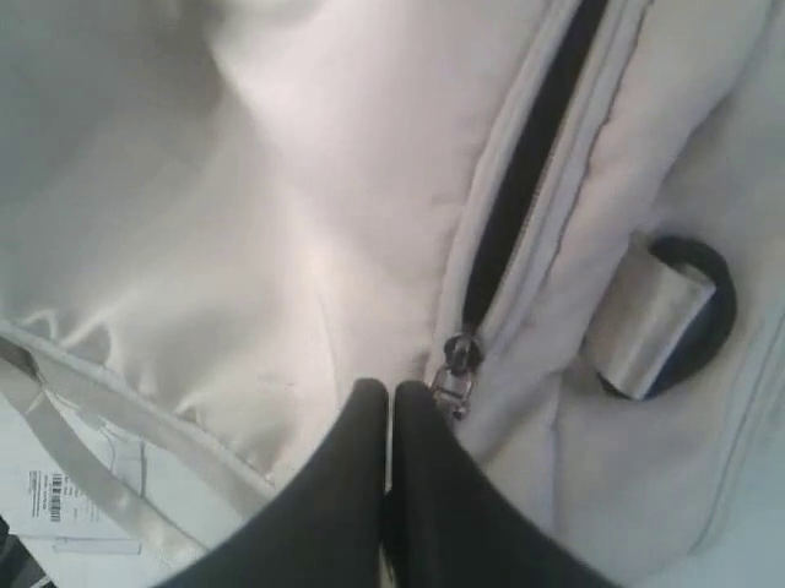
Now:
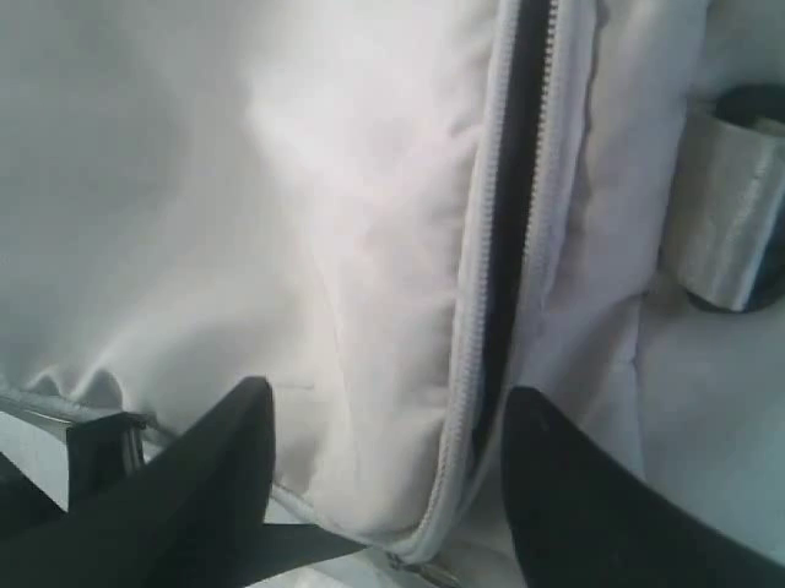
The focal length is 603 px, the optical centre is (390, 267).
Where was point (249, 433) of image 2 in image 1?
on the gripper
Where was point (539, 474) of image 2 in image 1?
on the gripper
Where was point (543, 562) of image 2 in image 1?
on the gripper
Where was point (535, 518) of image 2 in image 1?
on the gripper
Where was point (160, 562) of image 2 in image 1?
on the gripper
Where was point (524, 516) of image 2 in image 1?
on the gripper
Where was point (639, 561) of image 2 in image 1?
on the gripper
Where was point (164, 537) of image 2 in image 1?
on the gripper
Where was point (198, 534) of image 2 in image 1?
on the gripper
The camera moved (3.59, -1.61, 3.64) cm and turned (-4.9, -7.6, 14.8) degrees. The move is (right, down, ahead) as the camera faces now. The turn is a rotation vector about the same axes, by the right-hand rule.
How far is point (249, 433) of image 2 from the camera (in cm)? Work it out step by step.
Same point in image 1: it moves with the camera, so can't triangulate
Estimated depth ≈ 9.8 cm
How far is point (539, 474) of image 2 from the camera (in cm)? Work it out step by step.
Same point in image 1: it moves with the camera, so can't triangulate
Estimated depth ≈ 9.6 cm
